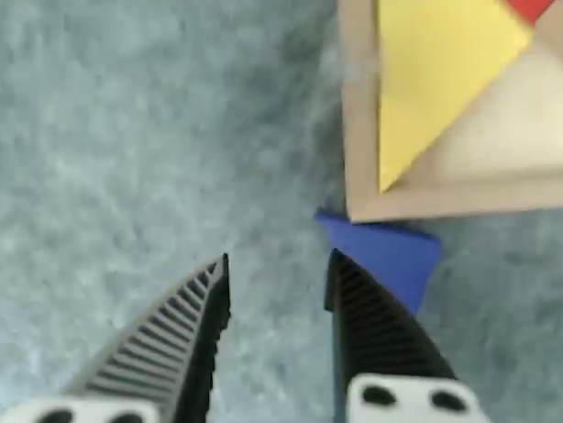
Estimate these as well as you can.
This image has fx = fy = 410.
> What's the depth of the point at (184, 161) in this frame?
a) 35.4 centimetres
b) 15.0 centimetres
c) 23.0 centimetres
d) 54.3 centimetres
b) 15.0 centimetres
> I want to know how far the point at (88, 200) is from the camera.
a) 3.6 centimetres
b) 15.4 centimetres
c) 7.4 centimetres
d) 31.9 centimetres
b) 15.4 centimetres
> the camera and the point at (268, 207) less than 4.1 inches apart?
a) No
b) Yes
a) No
